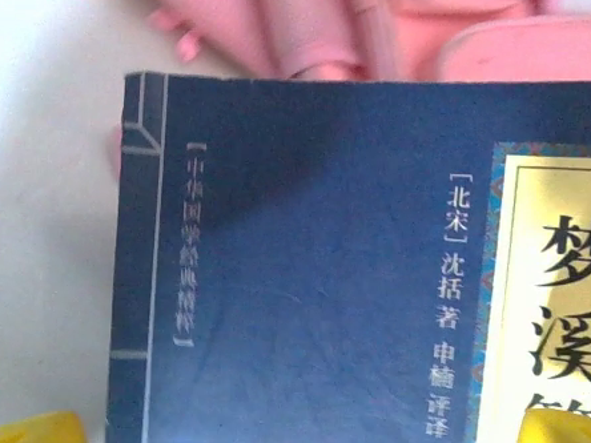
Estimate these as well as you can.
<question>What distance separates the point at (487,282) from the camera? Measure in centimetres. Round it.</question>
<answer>11cm.</answer>
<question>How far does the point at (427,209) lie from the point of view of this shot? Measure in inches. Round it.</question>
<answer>It's roughly 4in from the lens.</answer>
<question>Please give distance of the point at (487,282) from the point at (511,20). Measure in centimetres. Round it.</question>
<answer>roughly 25cm</answer>
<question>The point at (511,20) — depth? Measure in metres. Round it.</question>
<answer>Looks like 0.30m.</answer>
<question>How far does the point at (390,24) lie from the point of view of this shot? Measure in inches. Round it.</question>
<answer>The point at (390,24) sits about 11in away.</answer>
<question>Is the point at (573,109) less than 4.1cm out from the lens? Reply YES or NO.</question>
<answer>NO</answer>
